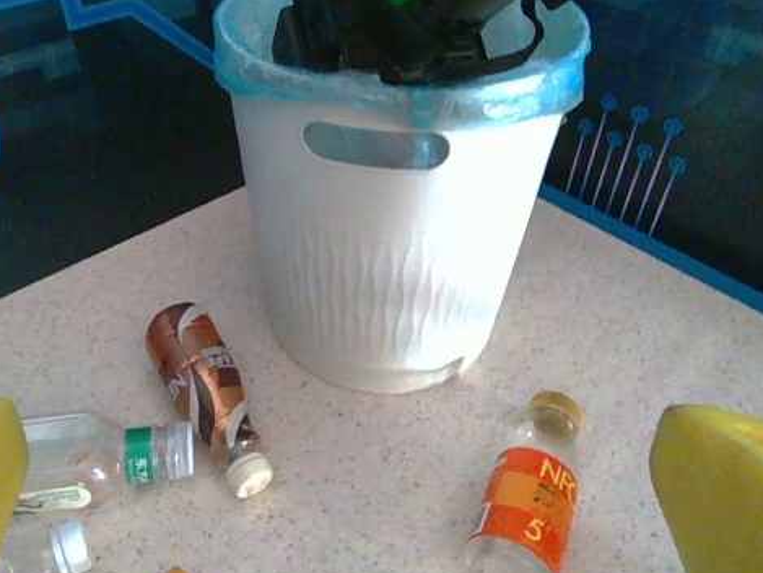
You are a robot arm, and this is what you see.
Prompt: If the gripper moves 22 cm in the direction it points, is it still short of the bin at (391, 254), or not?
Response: Yep

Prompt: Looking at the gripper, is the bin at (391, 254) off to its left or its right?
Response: Right

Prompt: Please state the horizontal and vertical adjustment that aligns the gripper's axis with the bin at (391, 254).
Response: Right by 4.1 cm and down by 17.0 cm

